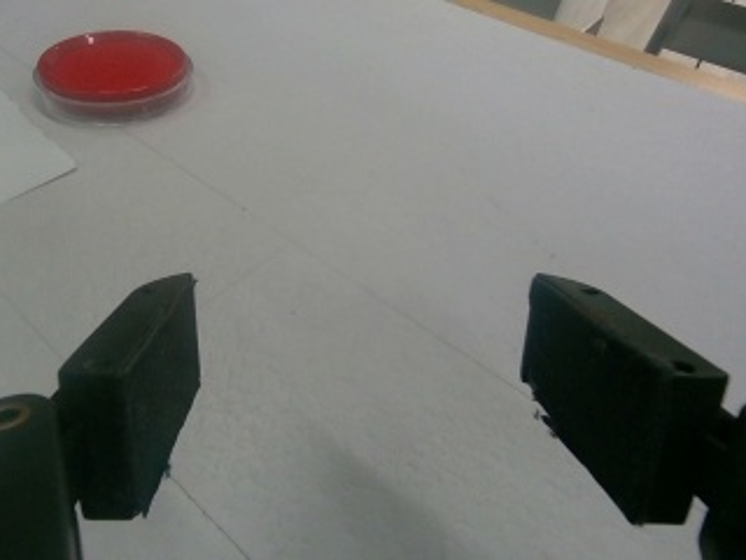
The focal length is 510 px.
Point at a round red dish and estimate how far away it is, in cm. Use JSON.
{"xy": [108, 73], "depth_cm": 26.0}
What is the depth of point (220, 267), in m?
0.191
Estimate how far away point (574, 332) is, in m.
0.084
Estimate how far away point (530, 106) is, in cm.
29.5
